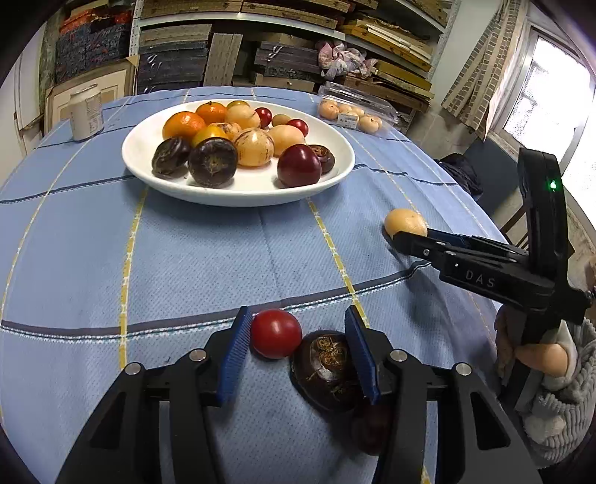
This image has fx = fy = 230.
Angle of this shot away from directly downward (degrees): 43
